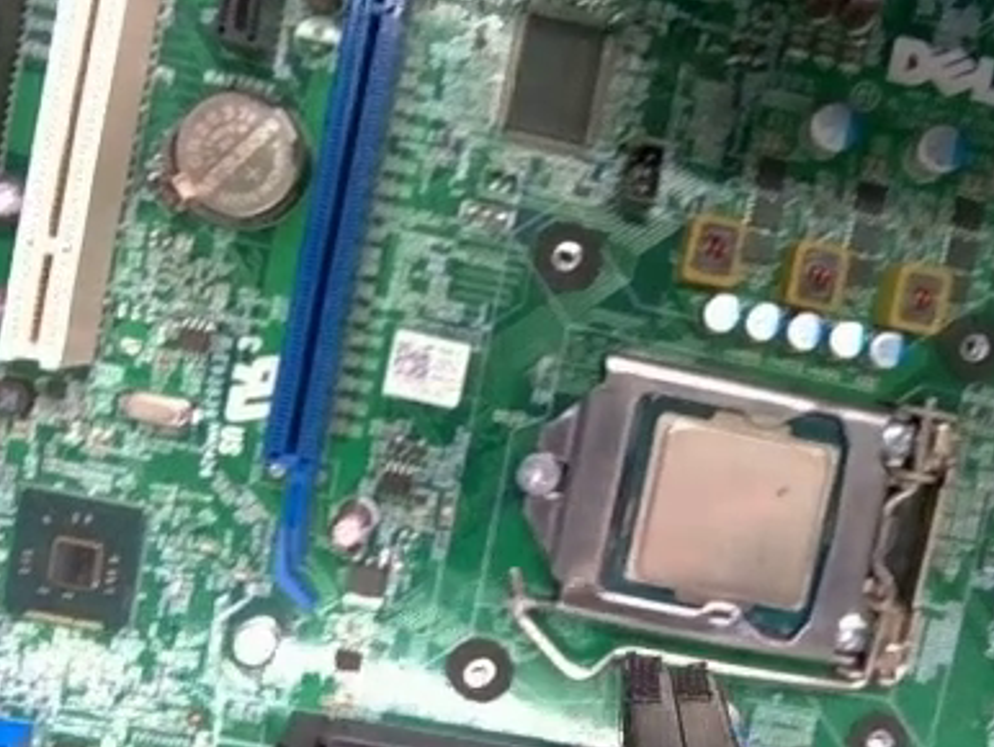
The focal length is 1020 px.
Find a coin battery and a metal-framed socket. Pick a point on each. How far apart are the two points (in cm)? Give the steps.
Coin battery: pixel (235, 158), depth ≈ 16.6 cm
Metal-framed socket: pixel (884, 544), depth ≈ 18.3 cm
Difference in the image plane ≈ 12.8 cm
Depth difference = 18.3 - 16.6 = 1.7 cm
Distance = sqrt(difference in the image plane^2 + depth difference^2) = sqrt(12.8^2 + 1.7^2) = 12.9 cm
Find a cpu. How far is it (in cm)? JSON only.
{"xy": [735, 506], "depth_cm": 17.8}
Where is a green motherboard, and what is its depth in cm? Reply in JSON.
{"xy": [578, 207], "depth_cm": 17.7}
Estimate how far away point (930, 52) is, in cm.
18.0
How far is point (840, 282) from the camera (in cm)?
17.5
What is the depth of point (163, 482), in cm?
17.5
